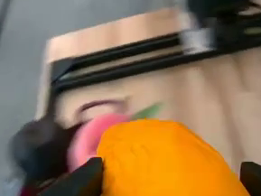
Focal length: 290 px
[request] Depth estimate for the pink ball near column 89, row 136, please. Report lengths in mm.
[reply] Around 242 mm.
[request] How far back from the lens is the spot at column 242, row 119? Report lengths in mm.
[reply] 473 mm from the camera.
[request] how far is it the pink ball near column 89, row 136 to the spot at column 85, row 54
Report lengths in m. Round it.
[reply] Roughly 0.43 m.
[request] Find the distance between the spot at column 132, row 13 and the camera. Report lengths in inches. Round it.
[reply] Maybe 82 in.
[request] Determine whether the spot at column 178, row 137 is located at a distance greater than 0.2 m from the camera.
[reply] no
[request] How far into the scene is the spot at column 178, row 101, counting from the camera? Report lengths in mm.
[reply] Estimated at 530 mm.
